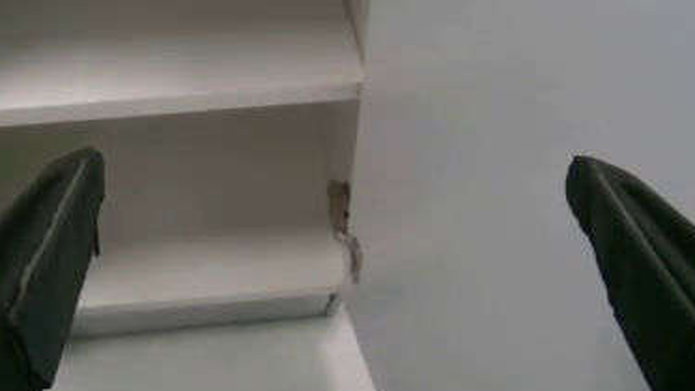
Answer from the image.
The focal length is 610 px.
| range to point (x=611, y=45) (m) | 0.20 |
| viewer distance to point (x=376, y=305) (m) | 0.53 |
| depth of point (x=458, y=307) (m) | 0.36 |
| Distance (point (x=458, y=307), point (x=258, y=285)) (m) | 0.33 |
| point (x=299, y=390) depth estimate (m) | 0.70 |
